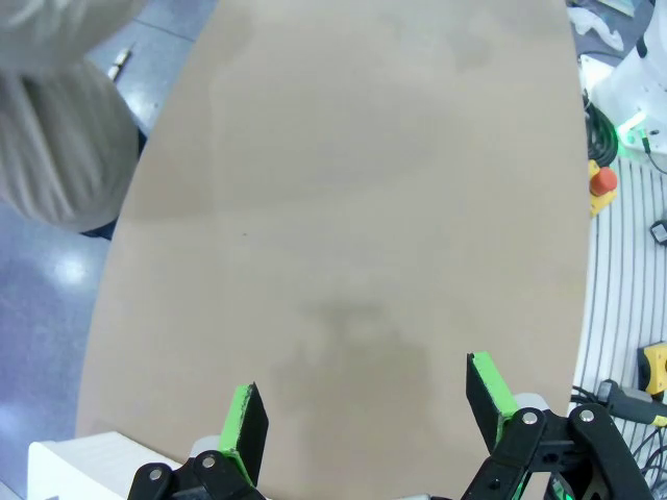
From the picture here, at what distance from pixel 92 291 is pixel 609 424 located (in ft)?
5.661

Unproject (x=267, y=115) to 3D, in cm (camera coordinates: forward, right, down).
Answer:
(45.8, -8.5, -18.1)

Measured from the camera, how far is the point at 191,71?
48.2cm

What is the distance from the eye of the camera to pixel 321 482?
36.8 centimetres

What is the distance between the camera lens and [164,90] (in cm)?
152.5

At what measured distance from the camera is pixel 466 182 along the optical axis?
0.427m

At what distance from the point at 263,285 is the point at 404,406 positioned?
8.05 inches

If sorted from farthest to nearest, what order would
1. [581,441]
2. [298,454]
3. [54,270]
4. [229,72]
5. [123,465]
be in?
[54,270], [229,72], [298,454], [123,465], [581,441]

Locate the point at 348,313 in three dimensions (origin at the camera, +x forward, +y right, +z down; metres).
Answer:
(0.404, 0.016, 0.062)

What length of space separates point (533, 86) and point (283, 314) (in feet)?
1.515

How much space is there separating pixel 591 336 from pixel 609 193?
9.31 inches

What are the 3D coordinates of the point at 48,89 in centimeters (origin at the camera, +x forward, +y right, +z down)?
(34.7, -36.2, -21.2)

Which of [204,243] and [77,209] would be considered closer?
[204,243]

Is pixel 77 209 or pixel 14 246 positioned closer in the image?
pixel 77 209

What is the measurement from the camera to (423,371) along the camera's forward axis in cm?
38.8

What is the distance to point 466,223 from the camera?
0.418 meters

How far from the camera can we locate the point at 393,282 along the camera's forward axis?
0.408 m

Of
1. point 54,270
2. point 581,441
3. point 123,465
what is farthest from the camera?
point 54,270

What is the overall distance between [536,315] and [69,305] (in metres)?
1.733

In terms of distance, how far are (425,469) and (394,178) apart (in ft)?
1.099

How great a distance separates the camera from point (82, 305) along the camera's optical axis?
1383mm

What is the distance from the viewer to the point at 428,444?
37.1 cm

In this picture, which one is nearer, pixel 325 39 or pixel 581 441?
pixel 581 441
